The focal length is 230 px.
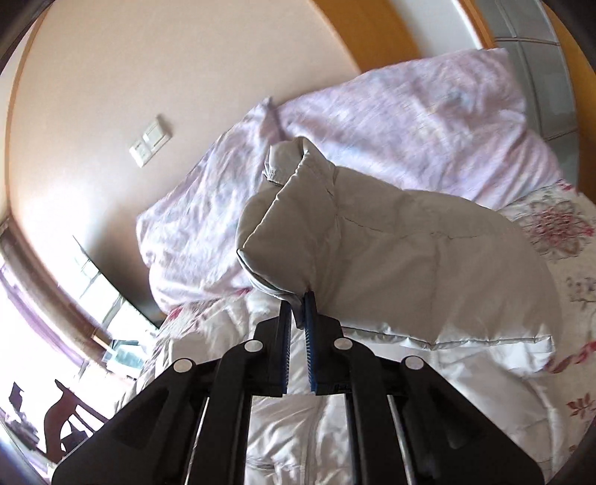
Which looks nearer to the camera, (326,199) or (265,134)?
(326,199)

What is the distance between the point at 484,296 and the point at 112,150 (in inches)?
35.76

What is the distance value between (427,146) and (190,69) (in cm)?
54.0

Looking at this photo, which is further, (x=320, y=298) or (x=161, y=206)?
(x=161, y=206)

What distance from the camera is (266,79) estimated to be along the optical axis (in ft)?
1.365

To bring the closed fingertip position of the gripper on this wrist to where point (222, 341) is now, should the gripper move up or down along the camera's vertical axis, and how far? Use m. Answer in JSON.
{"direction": "down", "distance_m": 0.130}

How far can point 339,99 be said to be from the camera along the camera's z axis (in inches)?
13.12

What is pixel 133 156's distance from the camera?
1.817 feet

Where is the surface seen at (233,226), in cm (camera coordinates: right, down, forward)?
(-12.5, -3.4, 44.7)

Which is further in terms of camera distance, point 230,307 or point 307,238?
point 230,307

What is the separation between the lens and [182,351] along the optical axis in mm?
356

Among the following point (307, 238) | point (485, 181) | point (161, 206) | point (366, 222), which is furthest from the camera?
point (161, 206)

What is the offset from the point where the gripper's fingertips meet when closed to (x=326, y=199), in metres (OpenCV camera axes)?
(0.017, -0.064, 0.012)

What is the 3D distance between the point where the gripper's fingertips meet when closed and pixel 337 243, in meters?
0.045

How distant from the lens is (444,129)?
27.8 cm

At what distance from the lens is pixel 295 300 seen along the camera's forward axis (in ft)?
0.349

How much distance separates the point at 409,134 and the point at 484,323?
12.01 inches

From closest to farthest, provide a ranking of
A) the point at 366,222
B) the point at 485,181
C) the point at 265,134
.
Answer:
the point at 366,222 → the point at 485,181 → the point at 265,134

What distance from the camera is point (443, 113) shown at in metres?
0.268

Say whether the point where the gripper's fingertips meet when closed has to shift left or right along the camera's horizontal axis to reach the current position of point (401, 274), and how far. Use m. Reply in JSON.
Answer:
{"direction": "right", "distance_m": 0.064}

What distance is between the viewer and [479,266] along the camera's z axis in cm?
12.5

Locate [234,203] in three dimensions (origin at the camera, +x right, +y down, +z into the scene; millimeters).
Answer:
(-125, -79, 449)

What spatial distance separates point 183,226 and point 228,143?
9.41 inches

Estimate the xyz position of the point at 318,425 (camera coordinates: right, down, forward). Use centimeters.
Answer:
(2.3, 19.0, 18.5)

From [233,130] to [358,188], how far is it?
35.6 cm

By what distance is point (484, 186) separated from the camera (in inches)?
11.21

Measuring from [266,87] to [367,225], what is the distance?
452 millimetres
